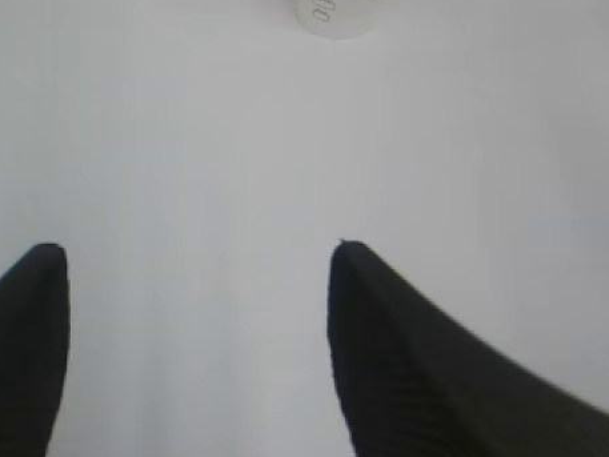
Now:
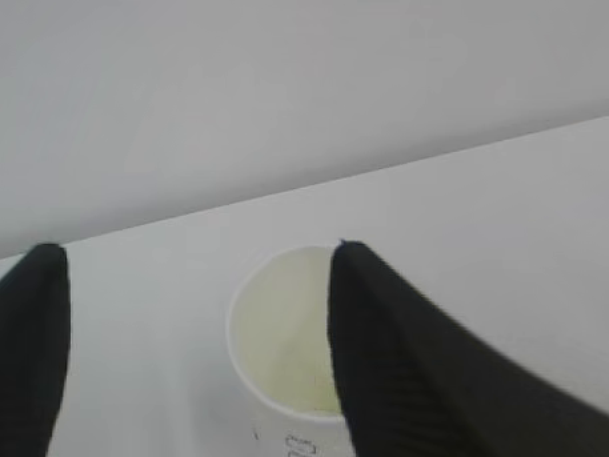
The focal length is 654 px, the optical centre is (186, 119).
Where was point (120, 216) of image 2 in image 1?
out of view
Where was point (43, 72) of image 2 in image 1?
out of view
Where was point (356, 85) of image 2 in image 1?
out of view
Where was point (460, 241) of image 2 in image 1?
out of view
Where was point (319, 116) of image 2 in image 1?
out of view
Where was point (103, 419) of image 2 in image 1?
out of view
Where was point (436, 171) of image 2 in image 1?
out of view
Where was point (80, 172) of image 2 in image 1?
out of view
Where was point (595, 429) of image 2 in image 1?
on the gripper
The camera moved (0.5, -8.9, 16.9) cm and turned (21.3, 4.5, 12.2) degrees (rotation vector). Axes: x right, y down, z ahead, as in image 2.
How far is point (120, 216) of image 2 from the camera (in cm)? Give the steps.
Match in image 1: out of view, so can't triangulate
Depth by eye ≈ 51.1 cm
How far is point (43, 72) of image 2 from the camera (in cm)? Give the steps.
Match in image 1: out of view, so can't triangulate
Depth by eye ≈ 43.0 cm
